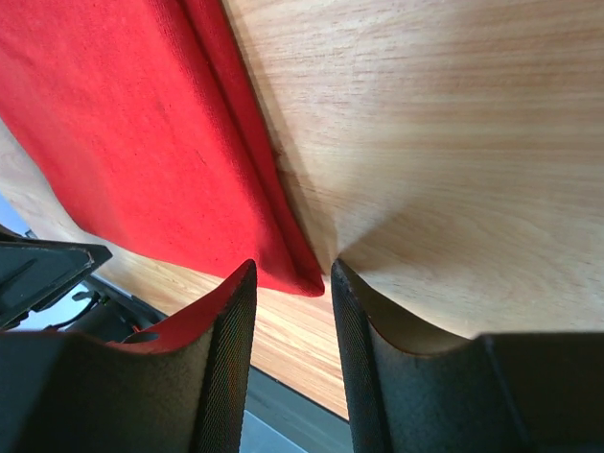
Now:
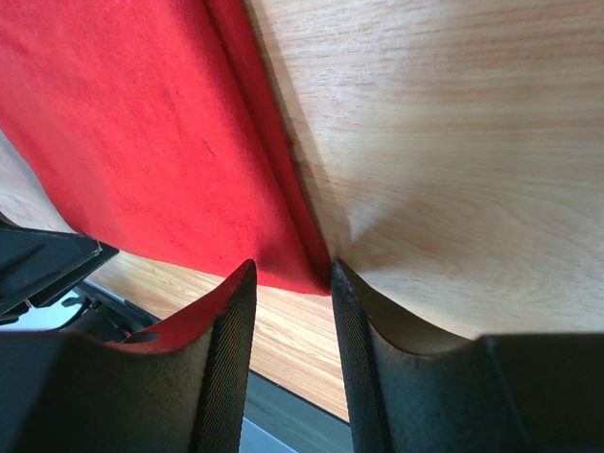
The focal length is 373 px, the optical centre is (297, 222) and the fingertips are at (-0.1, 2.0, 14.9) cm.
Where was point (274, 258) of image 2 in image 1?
[263, 261]
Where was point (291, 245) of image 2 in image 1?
[278, 249]
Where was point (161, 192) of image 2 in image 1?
[159, 196]
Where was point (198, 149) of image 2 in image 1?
[192, 158]
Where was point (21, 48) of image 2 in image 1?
[28, 60]
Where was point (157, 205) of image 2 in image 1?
[156, 209]
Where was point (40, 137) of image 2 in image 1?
[49, 142]
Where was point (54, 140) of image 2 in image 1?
[62, 145]
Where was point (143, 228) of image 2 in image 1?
[144, 230]
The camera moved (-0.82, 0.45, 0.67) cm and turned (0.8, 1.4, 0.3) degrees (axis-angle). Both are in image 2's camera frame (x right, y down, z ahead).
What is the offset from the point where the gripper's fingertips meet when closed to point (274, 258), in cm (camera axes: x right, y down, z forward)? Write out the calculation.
Match in image 1: (263, 261)
Lens distortion: small
With the camera's turn undone = (263, 261) rotated by (-0.8, -1.4, -0.3) degrees = (254, 267)
Disparity in x = 254 − 274 = -20 px
Pixels from centre = 254 − 297 = -43 px
Depth = (focal length × move right − pixels from centre × move ahead) / disparity = (373 × (-0.82) − (-43) × 0.67) / (-20) = (-305.86 − (-28.81)) / (-20) = -277.05 / (-20) = 13.9 cm
Right of the camera = (x − centre x) × depth / focal length = (274 − 297) × 13.9 / 373 = -0.9 cm
Down from the camera = (y − centre y) × depth / focal length = (258 − 222) × 13.9 / 373 = 1.3 cm
From the fingertips = (right, down, depth) − fingertips = (-0.9, 1.3, 13.9) − (-0.1, 2.0, 14.9) = (-0.8, -0.7, -1.0) cm
Between the fingers? maybe
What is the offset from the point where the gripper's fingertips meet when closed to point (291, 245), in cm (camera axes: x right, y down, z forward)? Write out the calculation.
Match in image 1: (278, 249)
Lens distortion: small
With the camera's turn undone = (278, 249) rotated by (-0.8, -1.4, -0.3) degrees = (269, 254)
Disparity in x = 269 − 291 = -22 px
Pixels from centre = 269 − 297 = -28 px
Depth = (focal length × move right − pixels from centre × move ahead) / disparity = (373 × (-0.82) − (-28) × 0.67) / (-22) = (-305.86 − (-18.76)) / (-22) = -287.1 / (-22) = 13.1 cm
Right of the camera = (x − centre x) × depth / focal length = (291 − 297) × 13.1 / 373 = -0.2 cm
Down from the camera = (y − centre y) × depth / focal length = (245 − 222) × 13.1 / 373 = 0.8 cm
From the fingertips = (right, down, depth) − fingertips = (-0.2, 0.8, 13.1) − (-0.1, 2.0, 14.9) = (-0.1, -1.2, -1.8) cm
Between the fingers? no
